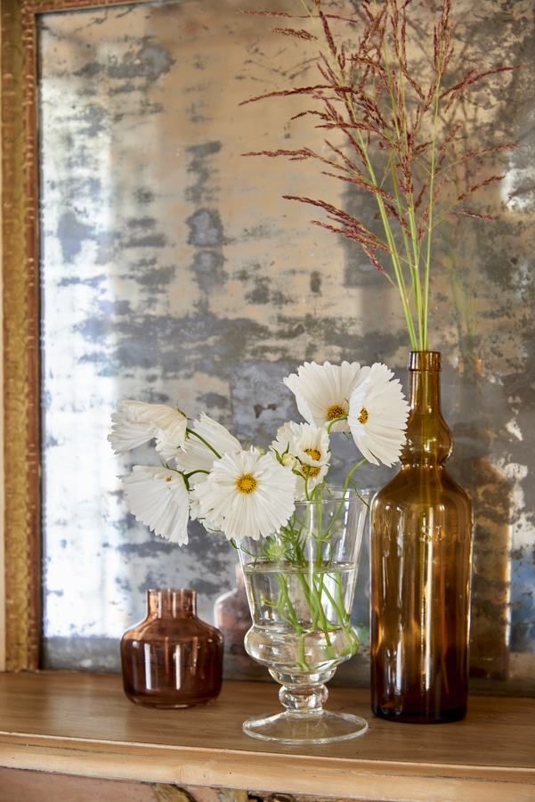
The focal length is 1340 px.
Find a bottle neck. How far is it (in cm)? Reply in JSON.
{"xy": [425, 413], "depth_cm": 107.2}
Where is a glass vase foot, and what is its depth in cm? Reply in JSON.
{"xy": [305, 727], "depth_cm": 102.6}
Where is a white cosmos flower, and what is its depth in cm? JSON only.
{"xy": [378, 415], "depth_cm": 100.5}
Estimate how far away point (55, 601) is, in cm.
125.7
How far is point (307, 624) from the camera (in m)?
1.025
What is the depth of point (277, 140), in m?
1.202
